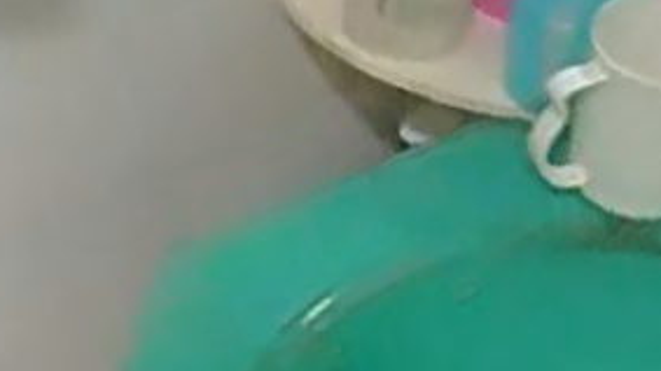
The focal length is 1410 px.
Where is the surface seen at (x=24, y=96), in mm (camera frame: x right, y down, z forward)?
(-180, -52, 828)

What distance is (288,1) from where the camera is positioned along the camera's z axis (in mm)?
892

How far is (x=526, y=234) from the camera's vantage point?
792 millimetres

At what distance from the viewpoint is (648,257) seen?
2.616 feet

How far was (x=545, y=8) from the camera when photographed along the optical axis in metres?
0.812

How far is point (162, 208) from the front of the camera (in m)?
0.943

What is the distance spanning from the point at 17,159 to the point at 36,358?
0.173 m

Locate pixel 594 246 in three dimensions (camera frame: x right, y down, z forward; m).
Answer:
(0.149, 0.034, 0.796)

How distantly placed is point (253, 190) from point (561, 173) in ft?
0.845

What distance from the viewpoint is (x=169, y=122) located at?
0.898 meters

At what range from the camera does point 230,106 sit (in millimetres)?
915

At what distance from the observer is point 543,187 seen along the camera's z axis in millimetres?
791

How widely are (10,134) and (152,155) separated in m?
0.100

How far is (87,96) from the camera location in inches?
33.60

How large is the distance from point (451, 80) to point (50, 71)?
263 millimetres

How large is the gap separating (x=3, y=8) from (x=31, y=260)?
0.205 meters

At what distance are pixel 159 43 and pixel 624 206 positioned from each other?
29.2 cm

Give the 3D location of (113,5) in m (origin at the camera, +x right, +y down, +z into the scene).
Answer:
(-0.127, -0.105, 0.828)
